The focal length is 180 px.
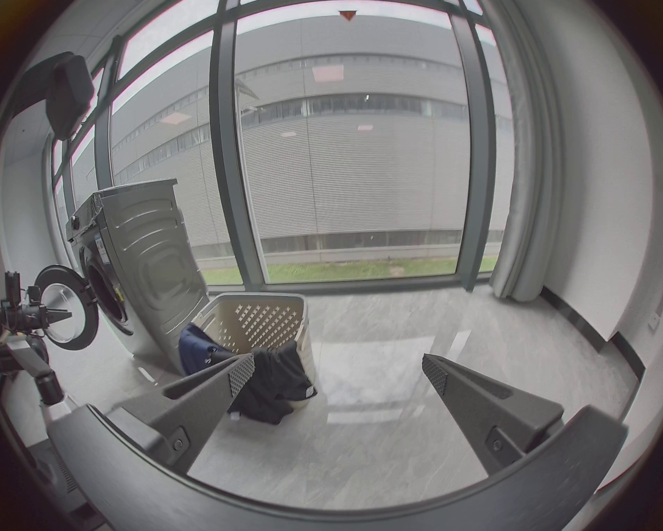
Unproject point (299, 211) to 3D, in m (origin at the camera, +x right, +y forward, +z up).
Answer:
(-0.196, 1.074, 0.327)

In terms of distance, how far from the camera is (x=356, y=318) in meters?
0.988

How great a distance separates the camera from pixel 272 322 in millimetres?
670

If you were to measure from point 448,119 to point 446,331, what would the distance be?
1.210m

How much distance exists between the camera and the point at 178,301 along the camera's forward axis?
2.150 ft

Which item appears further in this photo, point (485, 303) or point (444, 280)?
point (444, 280)

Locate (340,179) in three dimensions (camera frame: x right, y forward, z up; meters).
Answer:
(0.048, 0.986, 0.489)

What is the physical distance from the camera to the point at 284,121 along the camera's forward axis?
84.2 centimetres

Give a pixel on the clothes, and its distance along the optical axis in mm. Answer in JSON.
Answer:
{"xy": [270, 381], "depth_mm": 371}

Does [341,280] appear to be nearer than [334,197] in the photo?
No

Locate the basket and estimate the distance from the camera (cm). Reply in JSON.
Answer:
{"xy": [256, 321], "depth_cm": 67.8}

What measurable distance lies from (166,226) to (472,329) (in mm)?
1532

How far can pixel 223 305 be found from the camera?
0.633m

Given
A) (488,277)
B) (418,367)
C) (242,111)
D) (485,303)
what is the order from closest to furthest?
(418,367) → (242,111) → (485,303) → (488,277)

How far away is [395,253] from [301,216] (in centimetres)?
65.2

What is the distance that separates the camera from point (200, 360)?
40.0 cm

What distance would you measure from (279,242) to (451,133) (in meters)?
1.283

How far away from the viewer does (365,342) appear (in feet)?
2.690

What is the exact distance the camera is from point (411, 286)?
1.174m
